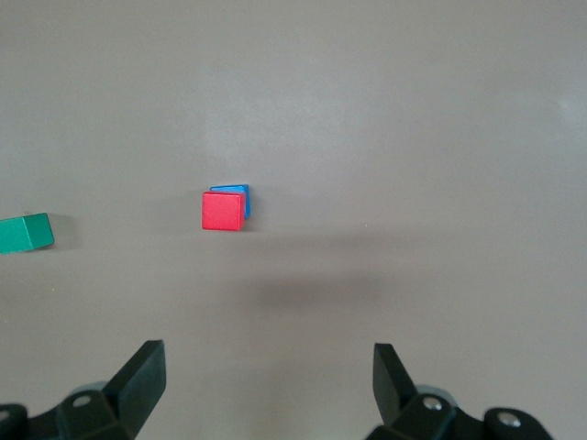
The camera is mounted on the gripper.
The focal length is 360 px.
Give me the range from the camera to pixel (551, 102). 54 cm
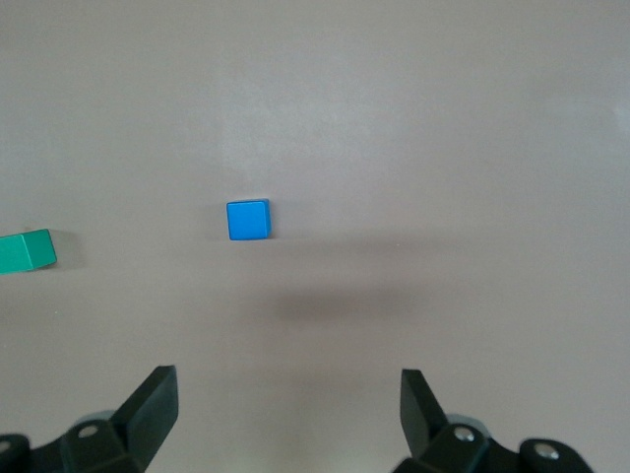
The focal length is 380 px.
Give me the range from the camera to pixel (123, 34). 50 cm
